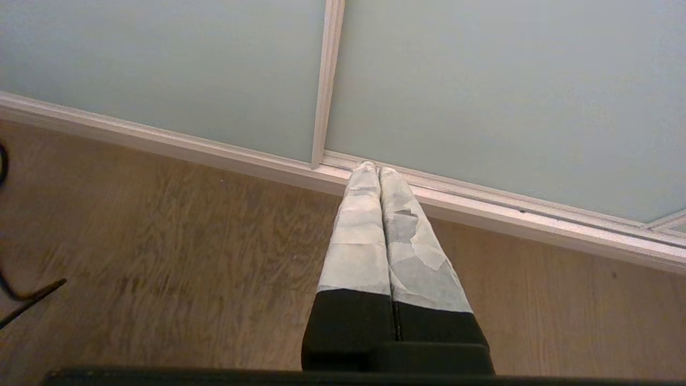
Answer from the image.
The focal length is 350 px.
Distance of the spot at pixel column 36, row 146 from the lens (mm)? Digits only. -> 733
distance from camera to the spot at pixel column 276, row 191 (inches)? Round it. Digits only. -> 30
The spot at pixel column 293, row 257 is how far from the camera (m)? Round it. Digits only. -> 0.71
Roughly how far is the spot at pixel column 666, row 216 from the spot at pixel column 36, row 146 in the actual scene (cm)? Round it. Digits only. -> 129
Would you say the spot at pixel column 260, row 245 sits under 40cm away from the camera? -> No
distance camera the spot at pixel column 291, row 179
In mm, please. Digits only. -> 759
